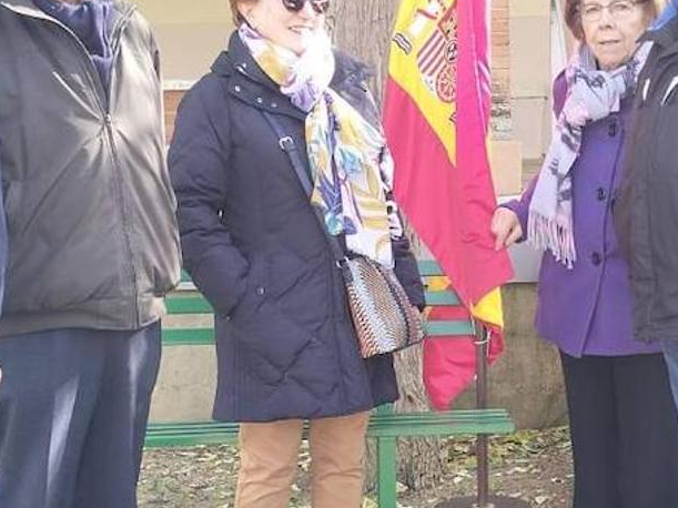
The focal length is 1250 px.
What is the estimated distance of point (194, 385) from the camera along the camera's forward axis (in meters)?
5.46

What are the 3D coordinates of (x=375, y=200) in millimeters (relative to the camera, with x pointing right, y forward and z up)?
(98, 3353, 144)

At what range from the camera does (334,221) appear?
327cm

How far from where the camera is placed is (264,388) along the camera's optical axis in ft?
10.8

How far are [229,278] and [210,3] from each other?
6103 mm

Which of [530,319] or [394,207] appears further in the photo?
[530,319]

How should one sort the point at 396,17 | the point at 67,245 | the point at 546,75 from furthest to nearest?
the point at 546,75
the point at 396,17
the point at 67,245

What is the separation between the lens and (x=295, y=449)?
11.3 ft

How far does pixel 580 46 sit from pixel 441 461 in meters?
1.77

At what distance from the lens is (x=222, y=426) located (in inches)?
150

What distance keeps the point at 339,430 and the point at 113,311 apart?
85 cm

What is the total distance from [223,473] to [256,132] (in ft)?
6.88

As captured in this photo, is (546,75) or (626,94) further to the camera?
(546,75)

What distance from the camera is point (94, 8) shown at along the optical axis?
2930 millimetres

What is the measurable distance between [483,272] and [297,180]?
30.9 inches

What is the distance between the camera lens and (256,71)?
3.29 metres

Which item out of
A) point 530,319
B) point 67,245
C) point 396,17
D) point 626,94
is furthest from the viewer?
point 530,319

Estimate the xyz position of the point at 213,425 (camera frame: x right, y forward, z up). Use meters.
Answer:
(-0.38, 3.83, -0.52)

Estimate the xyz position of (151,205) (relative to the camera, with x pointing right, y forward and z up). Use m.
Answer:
(-0.44, 2.96, 0.11)

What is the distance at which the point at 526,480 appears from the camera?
4.76 metres

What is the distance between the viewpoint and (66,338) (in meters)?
2.87

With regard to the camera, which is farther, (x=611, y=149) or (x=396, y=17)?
(x=396, y=17)

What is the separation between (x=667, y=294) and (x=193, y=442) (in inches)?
59.6
